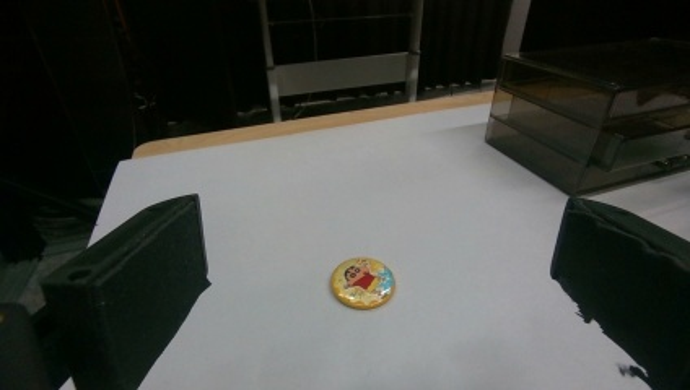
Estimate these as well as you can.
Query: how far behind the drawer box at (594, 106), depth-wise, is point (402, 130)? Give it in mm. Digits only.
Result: 175
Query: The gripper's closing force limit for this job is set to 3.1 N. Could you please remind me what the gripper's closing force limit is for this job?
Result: 3.1 N
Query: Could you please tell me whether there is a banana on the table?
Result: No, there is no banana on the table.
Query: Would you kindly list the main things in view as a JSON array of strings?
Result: ["round yellow badge with a cartoon character", "dark translucent drawer box", "table with a white surface", "two dark gripper fingers", "metal frame in the background"]
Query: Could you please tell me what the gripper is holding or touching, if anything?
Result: The gripper is not holding anything.
